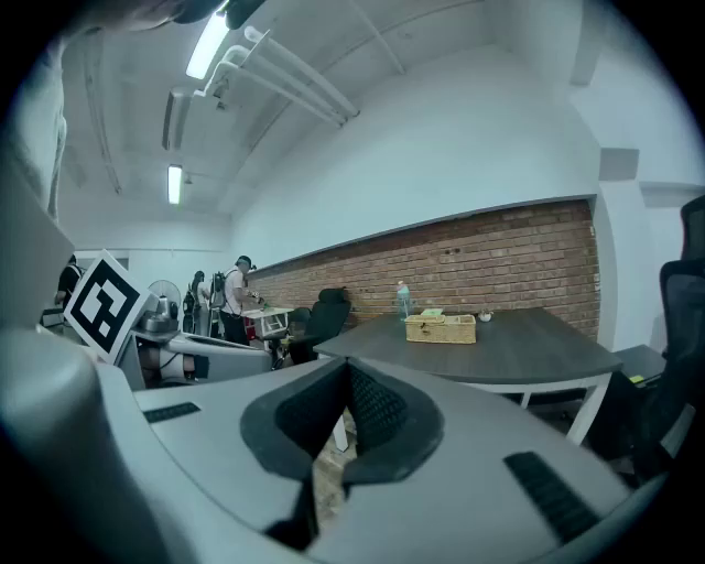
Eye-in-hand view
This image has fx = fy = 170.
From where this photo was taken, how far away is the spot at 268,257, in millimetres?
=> 2441mm
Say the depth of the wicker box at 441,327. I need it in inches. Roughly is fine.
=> 26in
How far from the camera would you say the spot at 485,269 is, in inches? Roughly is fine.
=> 38in
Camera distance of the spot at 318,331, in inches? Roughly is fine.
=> 59in
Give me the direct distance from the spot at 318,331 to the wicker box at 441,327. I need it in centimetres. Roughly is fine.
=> 112cm
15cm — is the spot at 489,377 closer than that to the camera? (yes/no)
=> no
